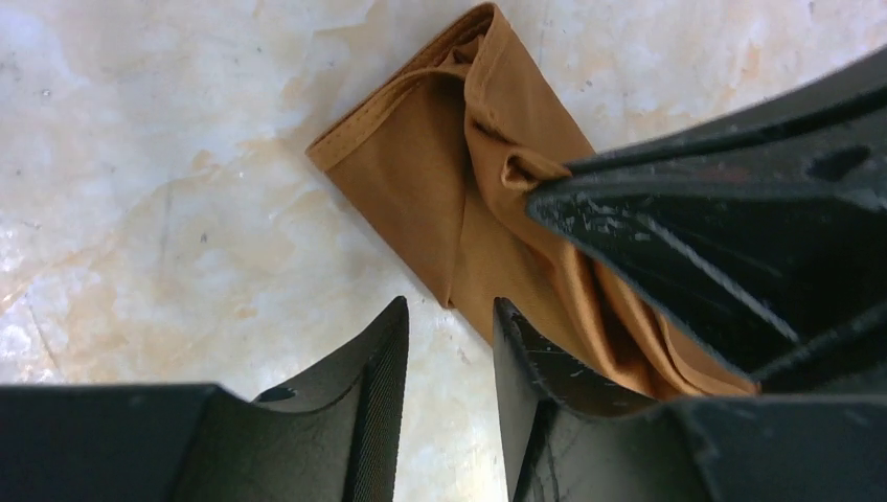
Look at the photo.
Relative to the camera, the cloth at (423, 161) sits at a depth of 169 millimetres.
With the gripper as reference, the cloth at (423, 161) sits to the left.
